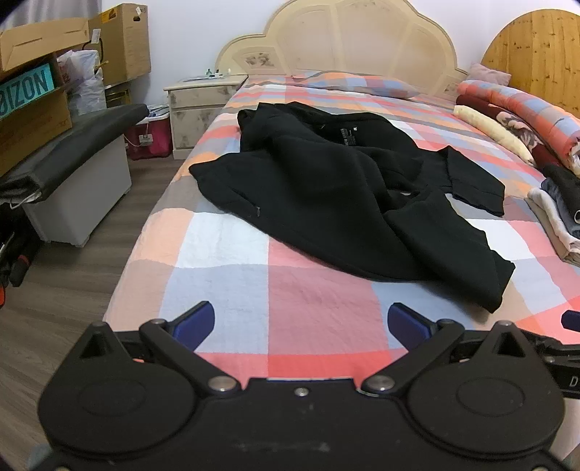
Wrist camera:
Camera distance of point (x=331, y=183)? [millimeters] Approximately 311 mm
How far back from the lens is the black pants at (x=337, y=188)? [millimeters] Approximately 303 mm
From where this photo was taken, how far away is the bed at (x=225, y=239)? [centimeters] Approximately 30.4 cm
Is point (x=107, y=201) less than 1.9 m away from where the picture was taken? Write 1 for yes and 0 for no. 1
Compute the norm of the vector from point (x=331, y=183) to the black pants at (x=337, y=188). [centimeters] Approximately 1.2 cm
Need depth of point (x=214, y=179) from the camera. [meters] Approximately 0.383 m
